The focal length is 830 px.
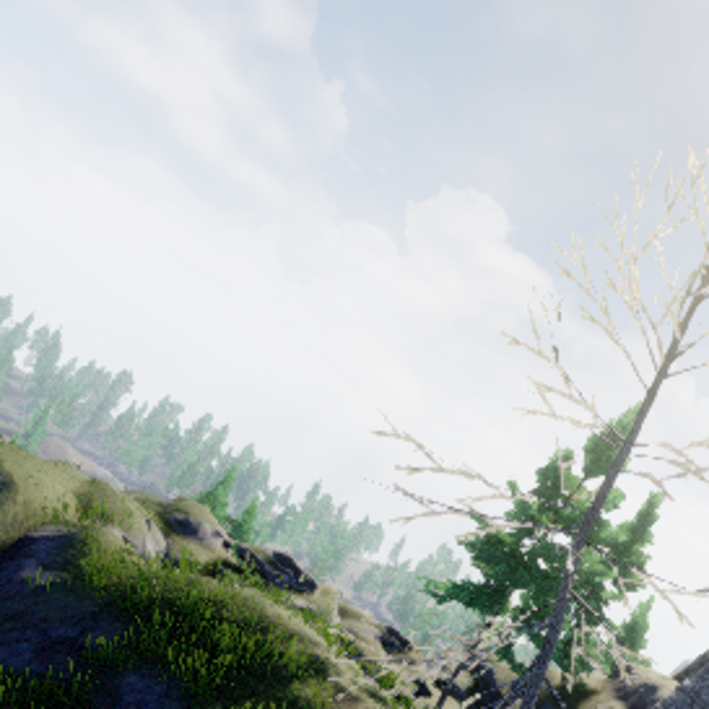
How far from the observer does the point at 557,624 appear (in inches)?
243

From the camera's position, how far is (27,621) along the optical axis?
1407 centimetres

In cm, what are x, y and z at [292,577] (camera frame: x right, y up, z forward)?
(-211, -757, 2676)

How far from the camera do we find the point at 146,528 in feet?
77.5

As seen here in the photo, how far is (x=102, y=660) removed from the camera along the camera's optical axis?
12564mm

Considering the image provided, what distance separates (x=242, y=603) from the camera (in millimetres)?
15051

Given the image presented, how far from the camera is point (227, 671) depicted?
500 inches

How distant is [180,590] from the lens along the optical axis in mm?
15150

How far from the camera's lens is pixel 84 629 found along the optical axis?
1371cm

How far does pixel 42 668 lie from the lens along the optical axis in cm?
1262

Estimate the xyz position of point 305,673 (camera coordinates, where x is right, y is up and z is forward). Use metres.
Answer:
(-0.83, -5.29, 12.92)
